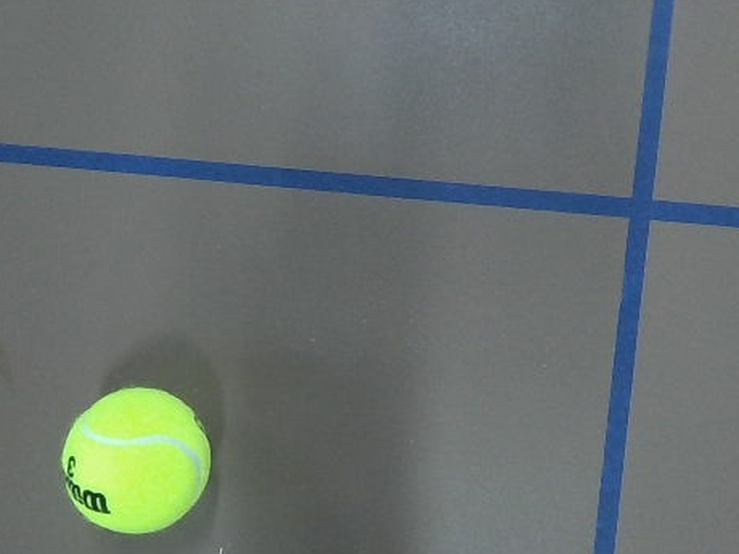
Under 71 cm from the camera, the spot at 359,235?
yes
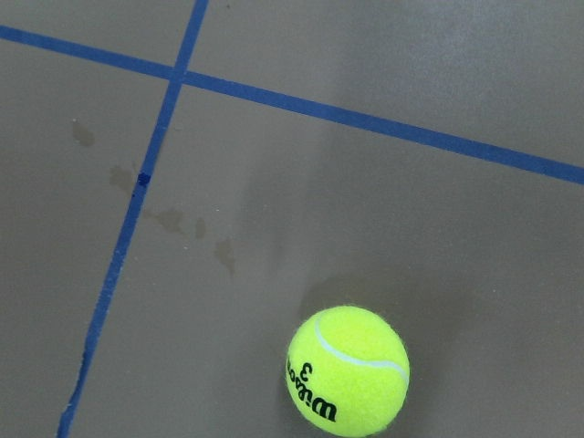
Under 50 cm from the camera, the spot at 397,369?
yes
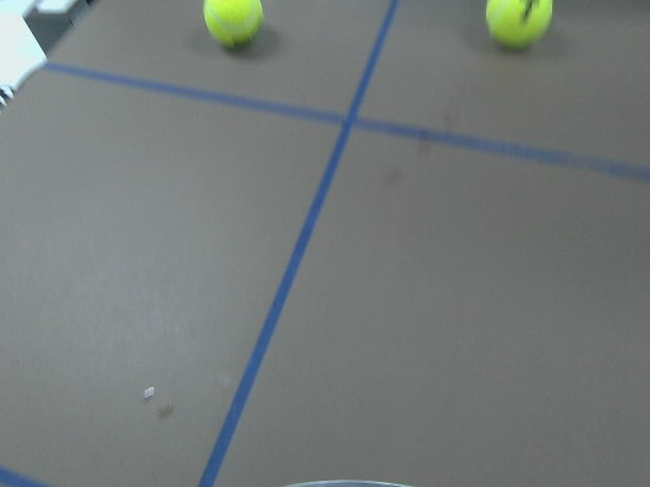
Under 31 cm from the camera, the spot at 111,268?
no
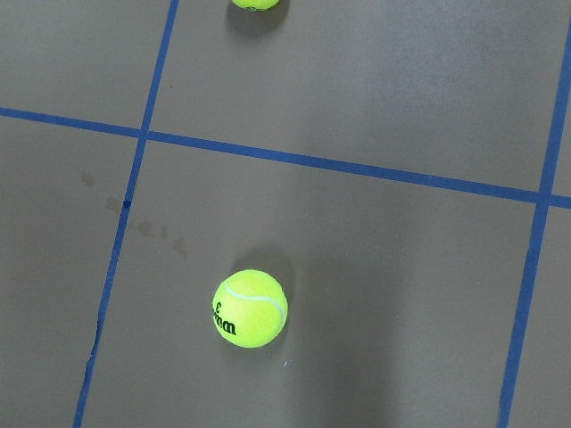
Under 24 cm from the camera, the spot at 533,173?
no
